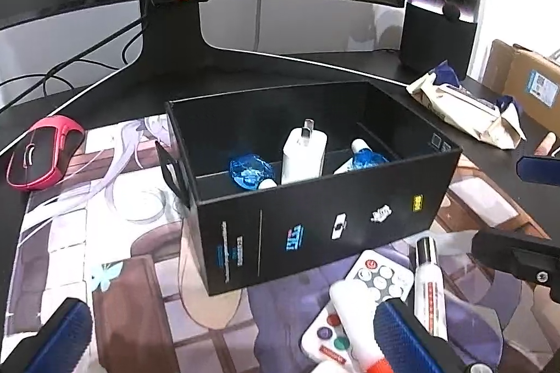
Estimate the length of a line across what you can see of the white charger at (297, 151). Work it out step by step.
Actual span ≈ 3.0 cm
Edges: (282, 150), (324, 153)
Span in the image = √((324 − 282)² + (153 − 150)²) = 42 px
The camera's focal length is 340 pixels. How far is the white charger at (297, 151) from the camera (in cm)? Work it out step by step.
Depth = focal length × actual span / span in the image = 340 × 3.0 / 42 = 24.3 cm
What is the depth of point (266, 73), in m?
0.468
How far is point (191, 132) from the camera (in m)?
0.248
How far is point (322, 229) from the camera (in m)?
0.182
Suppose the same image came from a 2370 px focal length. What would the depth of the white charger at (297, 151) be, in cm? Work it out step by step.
Depth = focal length × actual span / span in the image = 2370 × 3.0 / 42 = 169.3 cm
